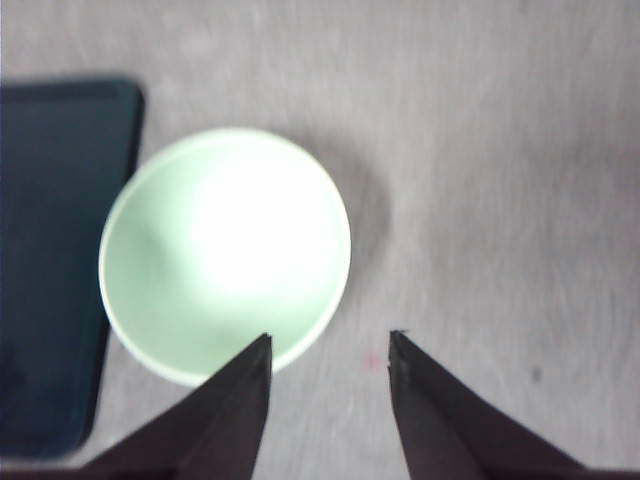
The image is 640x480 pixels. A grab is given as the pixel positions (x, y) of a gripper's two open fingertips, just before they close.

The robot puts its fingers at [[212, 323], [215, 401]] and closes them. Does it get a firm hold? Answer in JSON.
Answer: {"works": true}

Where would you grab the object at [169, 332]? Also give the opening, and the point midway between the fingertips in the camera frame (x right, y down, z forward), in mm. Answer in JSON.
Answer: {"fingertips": [[159, 379], [196, 322]], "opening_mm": 37, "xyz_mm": [-86, 63, 258]}

